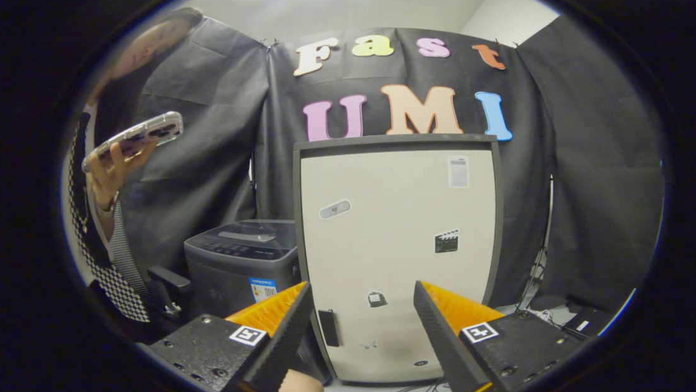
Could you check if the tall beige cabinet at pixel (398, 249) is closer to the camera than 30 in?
yep

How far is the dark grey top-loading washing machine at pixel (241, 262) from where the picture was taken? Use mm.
about 395 mm

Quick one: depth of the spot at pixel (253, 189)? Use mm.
about 919 mm

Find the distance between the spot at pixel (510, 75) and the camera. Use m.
about 0.681 m

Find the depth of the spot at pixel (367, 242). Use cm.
about 33.6 cm

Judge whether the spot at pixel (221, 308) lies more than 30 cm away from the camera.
yep

